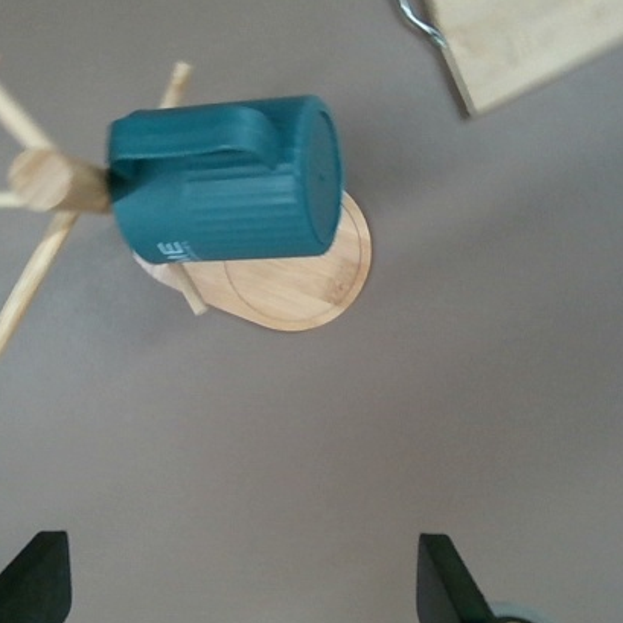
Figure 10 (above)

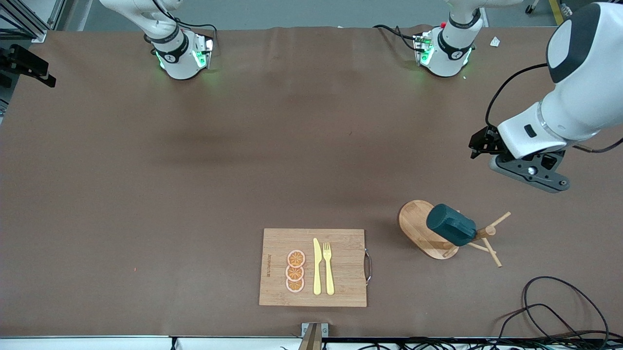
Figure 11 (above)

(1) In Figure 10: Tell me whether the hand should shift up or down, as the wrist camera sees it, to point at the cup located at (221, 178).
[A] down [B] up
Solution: B
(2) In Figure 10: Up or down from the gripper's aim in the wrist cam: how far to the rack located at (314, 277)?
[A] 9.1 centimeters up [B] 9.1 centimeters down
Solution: A
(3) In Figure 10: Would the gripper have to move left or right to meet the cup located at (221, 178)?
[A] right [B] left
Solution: B
